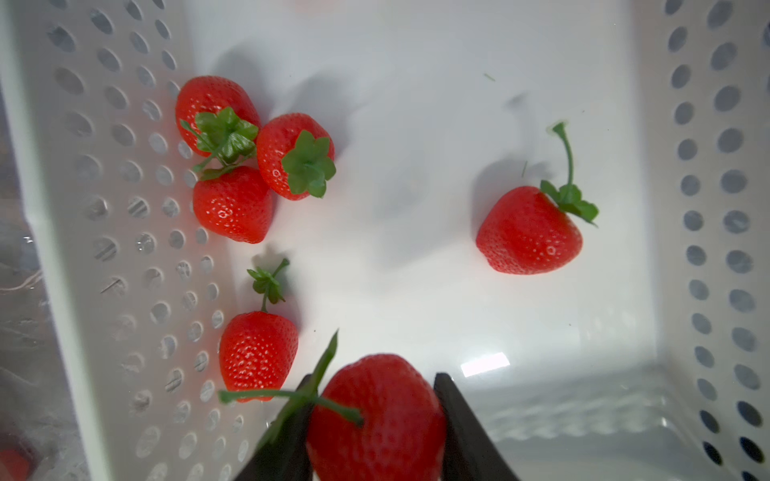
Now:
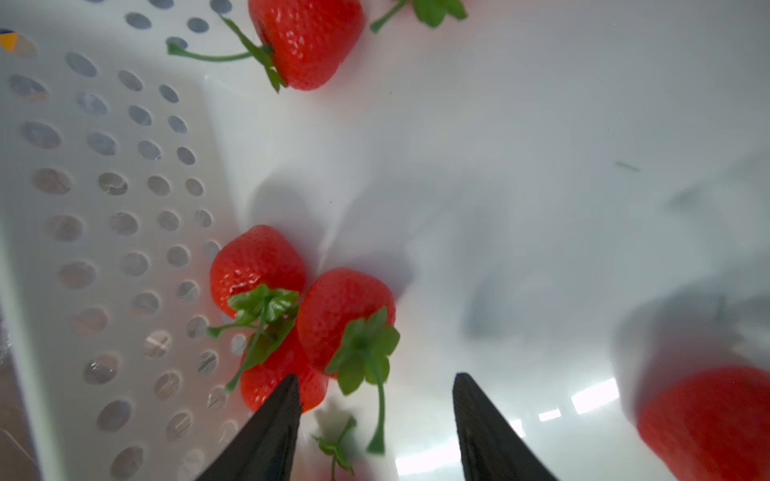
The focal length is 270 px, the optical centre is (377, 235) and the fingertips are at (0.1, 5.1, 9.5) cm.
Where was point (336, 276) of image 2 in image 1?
[291, 115]
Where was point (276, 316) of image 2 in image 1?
[233, 153]
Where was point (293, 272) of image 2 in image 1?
[252, 117]
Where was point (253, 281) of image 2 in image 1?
[220, 107]
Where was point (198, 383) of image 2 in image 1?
[156, 192]
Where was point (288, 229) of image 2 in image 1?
[246, 90]
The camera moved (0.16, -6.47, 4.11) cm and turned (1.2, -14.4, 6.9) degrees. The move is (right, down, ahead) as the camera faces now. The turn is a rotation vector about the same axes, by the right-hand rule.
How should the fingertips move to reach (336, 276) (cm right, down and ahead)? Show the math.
Same point in image 1: (291, 115)
Lens distortion: small, but non-square pixels can throw off triangulation
Estimated depth ≈ 10.4 cm
Right of the camera = (x − centre x) × depth ÷ focal length = (336 − 377) × 10.4 ÷ 270 = -1.6 cm
Down from the camera = (y − centre y) × depth ÷ focal length = (276 − 235) × 10.4 ÷ 270 = 1.6 cm
Offset = (right, down, depth) − fingertips = (-1.6, 1.6, 10.4) − (0.1, 5.1, 9.5) = (-1.7, -3.5, 0.9) cm
If I closed now, would that point be between the fingertips? no
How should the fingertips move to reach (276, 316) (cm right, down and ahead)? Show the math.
Same point in image 1: (233, 153)
Lens distortion: small, but non-square pixels can throw off triangulation
Estimated depth ≈ 11.3 cm
Right of the camera ≈ -4.2 cm
Down from the camera ≈ 3.2 cm
Offset = (right, down, depth) − fingertips = (-4.2, 3.2, 11.3) − (0.1, 5.1, 9.5) = (-4.3, -1.9, 1.8) cm
If I closed now, would that point be between the fingertips? no
